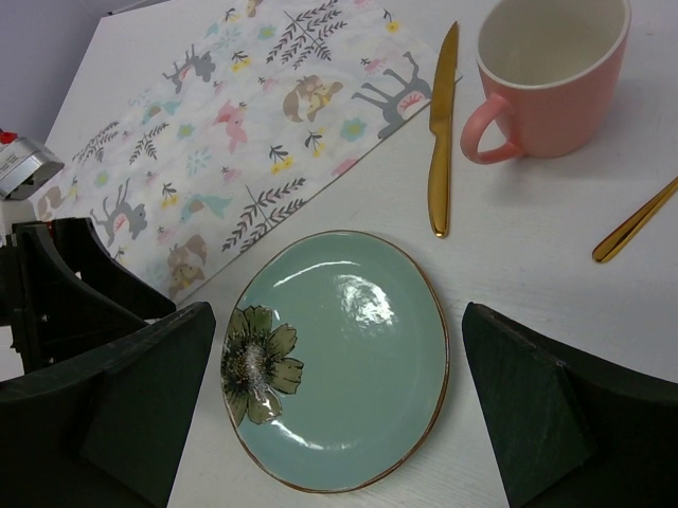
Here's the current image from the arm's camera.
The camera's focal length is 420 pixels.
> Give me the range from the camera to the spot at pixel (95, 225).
544 mm
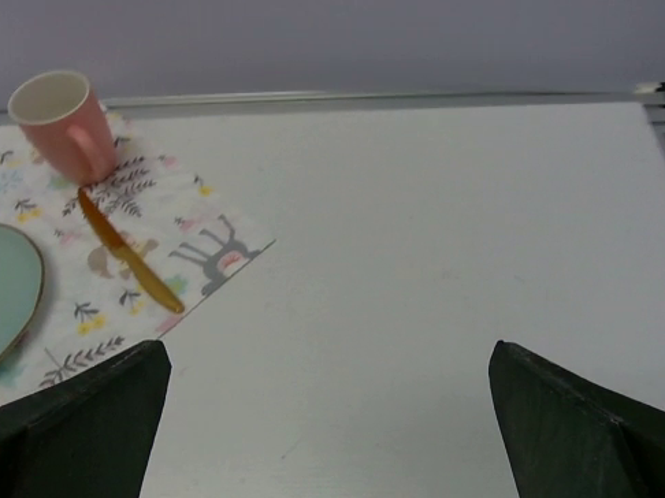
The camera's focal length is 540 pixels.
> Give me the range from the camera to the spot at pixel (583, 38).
608 mm
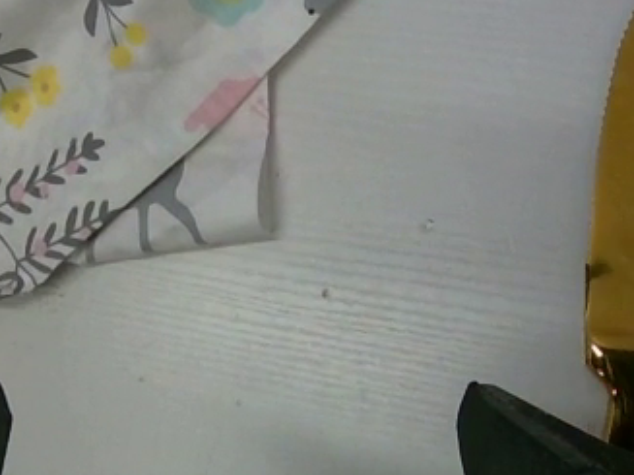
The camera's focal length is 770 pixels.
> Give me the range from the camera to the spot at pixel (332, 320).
247 mm
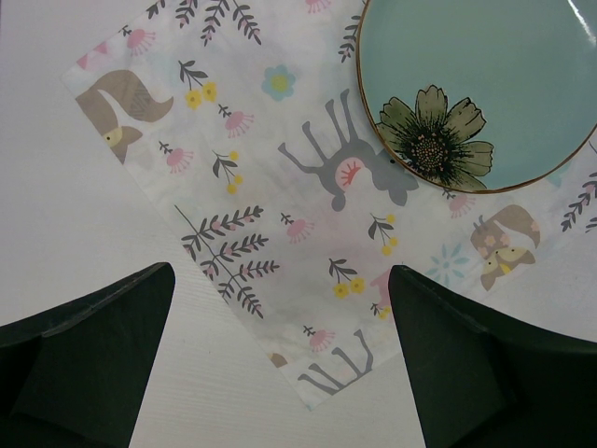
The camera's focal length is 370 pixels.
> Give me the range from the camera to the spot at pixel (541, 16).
277 mm
